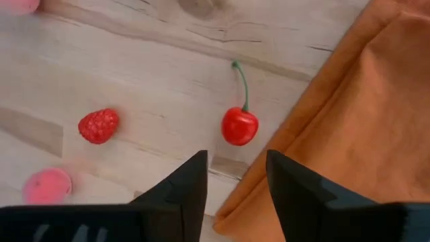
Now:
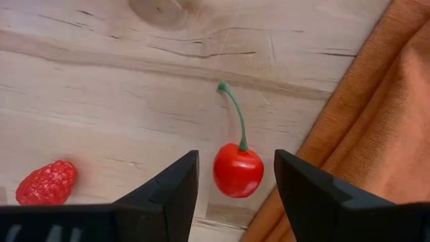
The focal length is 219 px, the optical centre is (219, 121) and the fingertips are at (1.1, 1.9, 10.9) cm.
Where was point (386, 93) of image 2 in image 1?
[350, 81]
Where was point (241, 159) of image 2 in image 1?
[243, 117]
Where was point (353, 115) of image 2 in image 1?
[327, 95]
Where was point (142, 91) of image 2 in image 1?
[176, 62]
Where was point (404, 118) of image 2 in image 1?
[360, 100]
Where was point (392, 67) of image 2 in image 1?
[356, 61]
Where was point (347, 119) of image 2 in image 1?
[323, 97]
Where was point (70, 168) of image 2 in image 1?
[115, 115]
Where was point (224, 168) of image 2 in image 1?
[230, 121]
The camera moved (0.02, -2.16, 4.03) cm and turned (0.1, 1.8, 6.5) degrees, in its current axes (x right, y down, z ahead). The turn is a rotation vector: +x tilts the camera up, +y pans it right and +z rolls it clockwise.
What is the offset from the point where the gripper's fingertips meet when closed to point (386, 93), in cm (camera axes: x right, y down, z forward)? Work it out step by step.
Match in image 1: (350, 81)
Lens distortion: small
Without the rotation = (350, 81) rotated by (-0.1, -1.8, -6.5) degrees = (336, 68)
Disparity in x = 336 − 386 = -50 px
Pixels from centre = 336 − 219 = 117 px
Depth = (focal length × move right − pixels from centre × move ahead) ÷ disparity = (219 × 0.02 − 117 × 4.03) ÷ (-50) = (4.38 − 471.51) ÷ (-50) = -467.13 ÷ (-50) = 9.3 cm
Right of the camera = (x − centre x) × depth ÷ focal length = (386 − 219) × 9.3 ÷ 219 = 7.1 cm
Down from the camera = (y − centre y) × depth ÷ focal length = (93 − 121) × 9.3 ÷ 219 = -1.2 cm
Offset = (right, down, depth) − fingertips = (7.1, -1.2, 9.3) − (1.1, 1.9, 10.9) = (6.0, -3.1, -1.6) cm
If I closed now, would that point be between the fingertips? no
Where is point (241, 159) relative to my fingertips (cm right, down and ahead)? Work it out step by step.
Match in image 1: (243, 117)
Lens distortion: small
Without the rotation = (243, 117) rotated by (-0.1, -1.8, -6.5) degrees = (235, 115)
Disparity in y = 115 − 159 = -44 px
Pixels from centre = 115 − 121 = -6 px
Depth = (focal length × move down − pixels from centre × move ahead) ÷ disparity = (219 × (-2.16) − (-6) × 4.03) ÷ (-44) = (-473.04 − (-24.18)) ÷ (-44) = -448.86 ÷ (-44) = 10.2 cm
Right of the camera = (x − centre x) × depth ÷ focal length = (241 − 219) × 10.2 ÷ 219 = 1.0 cm
Down from the camera = (y − centre y) × depth ÷ focal length = (159 − 121) × 10.2 ÷ 219 = 1.8 cm
Offset = (right, down, depth) − fingertips = (1.0, 1.8, 10.2) − (1.1, 1.9, 10.9) = (-0.1, -0.1, -0.7) cm
If I closed now, would that point be between the fingertips? yes
